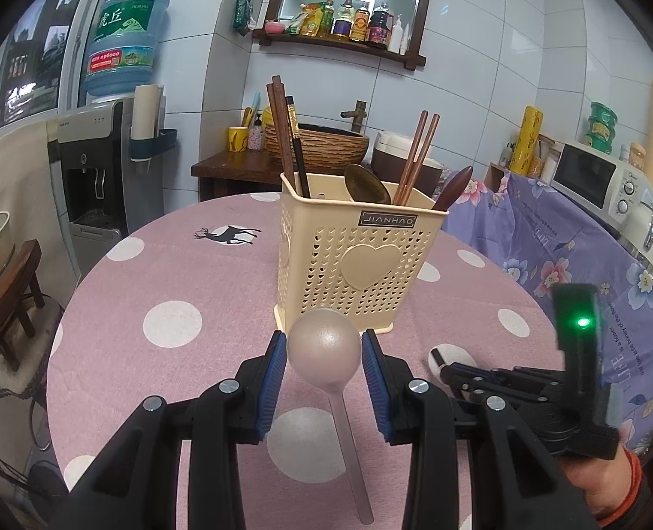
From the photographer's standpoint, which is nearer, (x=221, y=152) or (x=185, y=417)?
(x=185, y=417)

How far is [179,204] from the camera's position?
35.41 inches

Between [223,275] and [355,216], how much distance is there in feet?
0.71

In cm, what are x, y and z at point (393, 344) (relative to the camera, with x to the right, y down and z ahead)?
(7.6, 8.9, 28.3)

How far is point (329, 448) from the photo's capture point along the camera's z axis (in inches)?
6.80

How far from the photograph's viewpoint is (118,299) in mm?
248

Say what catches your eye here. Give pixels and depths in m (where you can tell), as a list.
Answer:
- woven basin (319,145): 0.757 m
- microwave (599,183)
- purple flowered cloth (560,247)
- water dispenser (96,166)
- pale silver spoon (324,350): 0.114 m
- cream perforated utensil holder (358,256): 0.211 m

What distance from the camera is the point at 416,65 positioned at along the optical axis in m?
0.88

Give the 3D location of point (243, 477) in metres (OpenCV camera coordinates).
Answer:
(-0.061, 0.155, 0.139)

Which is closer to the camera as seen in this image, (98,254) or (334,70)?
(98,254)

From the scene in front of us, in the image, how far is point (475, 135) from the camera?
1.06 meters

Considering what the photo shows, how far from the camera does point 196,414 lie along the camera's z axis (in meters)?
0.06

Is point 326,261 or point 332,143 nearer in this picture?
point 326,261

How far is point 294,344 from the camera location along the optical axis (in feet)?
0.39

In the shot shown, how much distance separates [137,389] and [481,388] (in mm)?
284

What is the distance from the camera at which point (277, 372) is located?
3.85 inches

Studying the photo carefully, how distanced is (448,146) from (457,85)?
0.33 m

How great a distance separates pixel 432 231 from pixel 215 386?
21.0 centimetres
